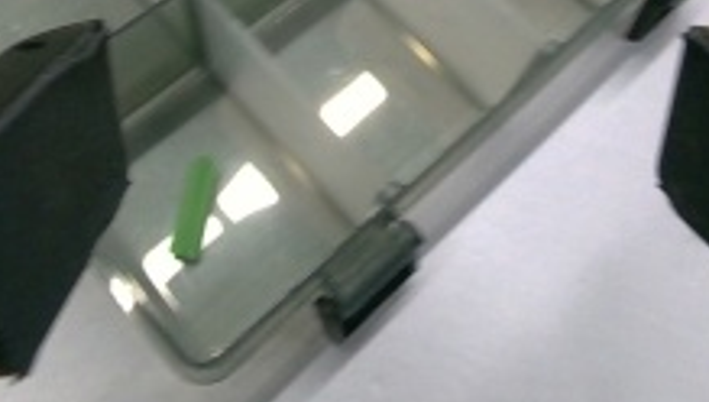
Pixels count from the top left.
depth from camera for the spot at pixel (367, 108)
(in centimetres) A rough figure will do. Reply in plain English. It's 19 centimetres away.
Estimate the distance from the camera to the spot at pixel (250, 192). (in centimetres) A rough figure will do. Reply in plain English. The depth is 18 centimetres.
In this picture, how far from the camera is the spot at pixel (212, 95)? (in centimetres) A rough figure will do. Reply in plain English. It's about 18 centimetres away.
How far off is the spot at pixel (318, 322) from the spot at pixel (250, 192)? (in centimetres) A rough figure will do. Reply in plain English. 4 centimetres or so.
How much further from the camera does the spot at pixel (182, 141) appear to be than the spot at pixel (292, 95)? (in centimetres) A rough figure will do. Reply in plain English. Around 3 centimetres, I think.
